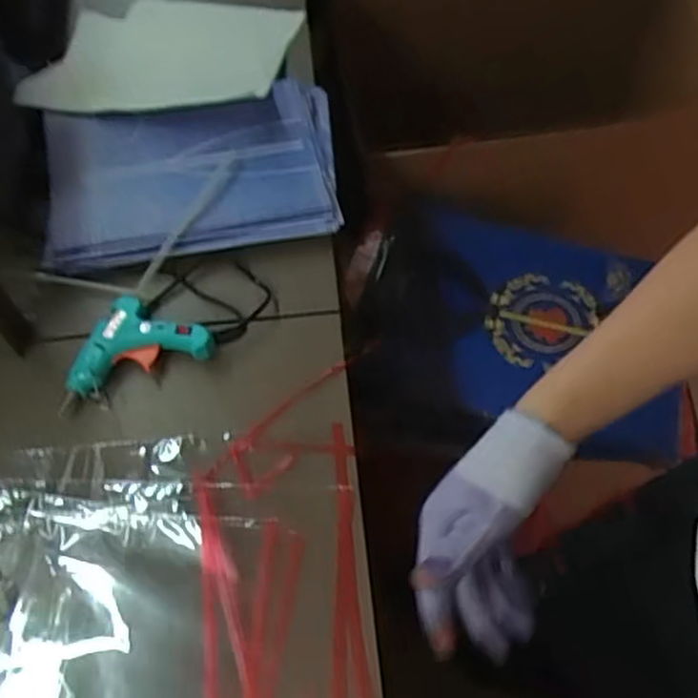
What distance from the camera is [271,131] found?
0.814 meters

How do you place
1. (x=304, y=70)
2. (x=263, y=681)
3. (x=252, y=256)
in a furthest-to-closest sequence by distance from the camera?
1. (x=304, y=70)
2. (x=252, y=256)
3. (x=263, y=681)

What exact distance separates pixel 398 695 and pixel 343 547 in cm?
71.2

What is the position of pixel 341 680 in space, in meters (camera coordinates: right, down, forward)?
(-0.005, 0.238, 0.495)

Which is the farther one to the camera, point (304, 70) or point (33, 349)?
point (304, 70)

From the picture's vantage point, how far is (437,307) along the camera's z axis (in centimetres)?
89.2

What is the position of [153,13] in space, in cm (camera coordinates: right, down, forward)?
(-31.1, -53.4, 109.8)

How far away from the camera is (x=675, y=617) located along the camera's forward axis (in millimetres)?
480

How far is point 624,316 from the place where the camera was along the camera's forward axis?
0.415 m

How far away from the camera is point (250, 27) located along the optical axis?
111.9 centimetres

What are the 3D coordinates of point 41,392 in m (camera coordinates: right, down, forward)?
(-0.288, 0.041, 0.645)

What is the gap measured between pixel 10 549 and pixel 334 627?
0.269m

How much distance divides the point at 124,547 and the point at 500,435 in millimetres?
314

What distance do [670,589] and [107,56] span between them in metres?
1.147

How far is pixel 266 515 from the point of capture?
1.828 ft

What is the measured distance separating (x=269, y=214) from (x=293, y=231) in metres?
0.041

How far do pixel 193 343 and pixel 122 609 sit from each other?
0.229 m

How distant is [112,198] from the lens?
0.736m

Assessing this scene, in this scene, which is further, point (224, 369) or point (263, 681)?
point (224, 369)

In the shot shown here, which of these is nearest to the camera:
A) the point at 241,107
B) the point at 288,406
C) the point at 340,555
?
the point at 340,555

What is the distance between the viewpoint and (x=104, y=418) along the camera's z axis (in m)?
0.629

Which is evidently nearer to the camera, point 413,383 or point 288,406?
point 288,406

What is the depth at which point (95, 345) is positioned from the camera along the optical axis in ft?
2.066
